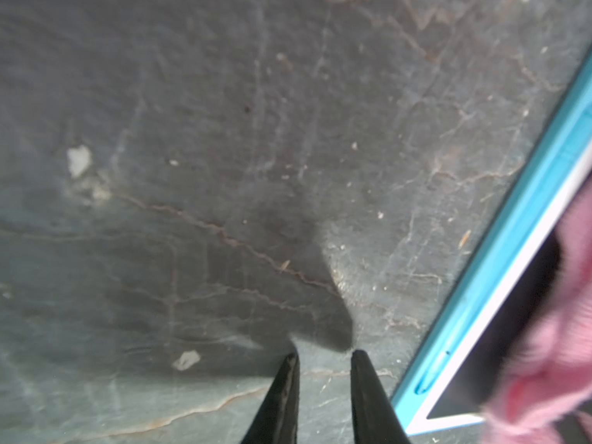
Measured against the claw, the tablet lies right.
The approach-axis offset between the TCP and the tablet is 2.0 cm.
